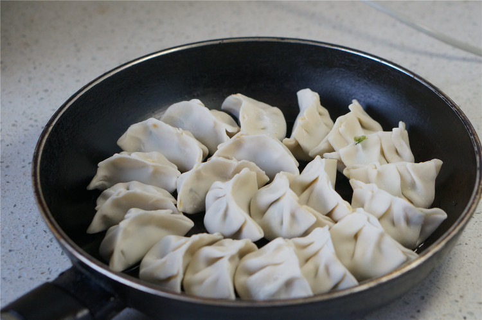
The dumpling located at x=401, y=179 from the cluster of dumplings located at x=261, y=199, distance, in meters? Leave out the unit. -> 0.103
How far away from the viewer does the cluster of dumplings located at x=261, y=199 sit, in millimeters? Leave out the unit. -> 539
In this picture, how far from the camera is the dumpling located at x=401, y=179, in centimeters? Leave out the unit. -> 55.6
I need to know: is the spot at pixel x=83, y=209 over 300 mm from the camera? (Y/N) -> Y
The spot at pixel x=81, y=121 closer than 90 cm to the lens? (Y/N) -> Y
